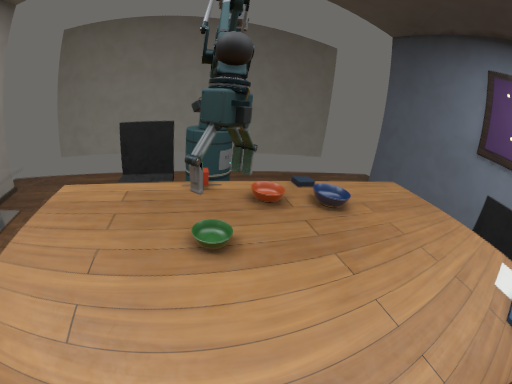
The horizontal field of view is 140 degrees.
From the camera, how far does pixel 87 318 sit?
244 mm

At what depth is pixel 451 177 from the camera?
203.6 cm

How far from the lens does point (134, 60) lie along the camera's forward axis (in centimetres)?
312.5

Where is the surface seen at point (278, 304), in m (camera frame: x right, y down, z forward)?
(0.044, 0.221, 0.369)

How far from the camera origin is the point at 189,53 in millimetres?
3431

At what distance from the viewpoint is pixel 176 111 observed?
3.88m

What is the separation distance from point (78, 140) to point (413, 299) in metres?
5.43

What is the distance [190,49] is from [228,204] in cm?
414.5

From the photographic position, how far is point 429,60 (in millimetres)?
2007

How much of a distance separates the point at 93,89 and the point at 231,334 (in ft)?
16.22

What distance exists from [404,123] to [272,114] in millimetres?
2823

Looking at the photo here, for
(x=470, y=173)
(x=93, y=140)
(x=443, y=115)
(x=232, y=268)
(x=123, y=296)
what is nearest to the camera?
(x=123, y=296)

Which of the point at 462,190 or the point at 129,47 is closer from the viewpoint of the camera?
the point at 462,190

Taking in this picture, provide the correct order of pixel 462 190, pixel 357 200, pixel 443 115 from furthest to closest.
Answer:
pixel 443 115, pixel 462 190, pixel 357 200

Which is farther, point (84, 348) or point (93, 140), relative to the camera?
point (93, 140)

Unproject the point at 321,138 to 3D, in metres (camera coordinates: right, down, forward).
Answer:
(1.712, -1.398, 5.158)

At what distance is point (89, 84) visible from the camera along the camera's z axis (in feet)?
9.74

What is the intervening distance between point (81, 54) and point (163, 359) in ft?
17.33

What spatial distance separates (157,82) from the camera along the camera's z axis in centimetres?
349.5

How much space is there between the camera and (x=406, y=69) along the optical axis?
248.6 centimetres

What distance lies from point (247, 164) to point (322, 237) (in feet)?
1.03

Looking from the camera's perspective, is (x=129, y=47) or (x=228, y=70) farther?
(x=129, y=47)

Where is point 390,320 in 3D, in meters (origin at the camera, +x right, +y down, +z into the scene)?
(0.286, 0.273, 0.320)
